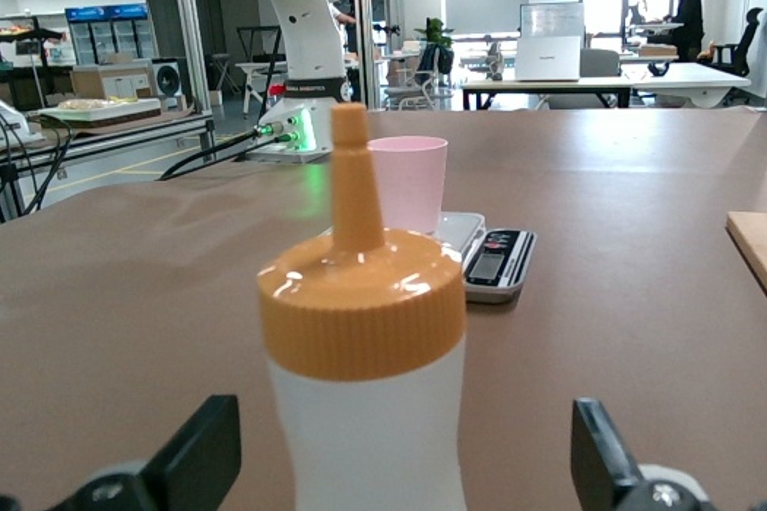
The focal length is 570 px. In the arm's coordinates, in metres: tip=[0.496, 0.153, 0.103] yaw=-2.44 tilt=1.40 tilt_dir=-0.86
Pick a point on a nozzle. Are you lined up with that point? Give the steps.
Nozzle: pixel (357, 180)
Spot straight below the gripper: (410, 409)
Error right in the image ≈ -0.009 m
Error up in the image ≈ 0.000 m
Image right, in the arm's axes = (cos(yaw), sin(yaw)) = (cos(-2.44), sin(-2.44)) = (-0.764, -0.645)
Image up, in the arm's axes = (-sin(yaw), cos(yaw)) = (0.645, -0.764)
Move = error right × image right + error up × image up = -0.009 × (-0.764, -0.645) + 0.000 × (0.645, -0.764) = (0.007, 0.006) m
Goal = tip + move = (0.496, 0.153) + (0.007, 0.006) = (0.503, 0.159) m
Length of the move = √(0.007² + 0.006²) = 0.009 m
Lined up (within 0.02 m)? 0.009 < 0.02, so yes
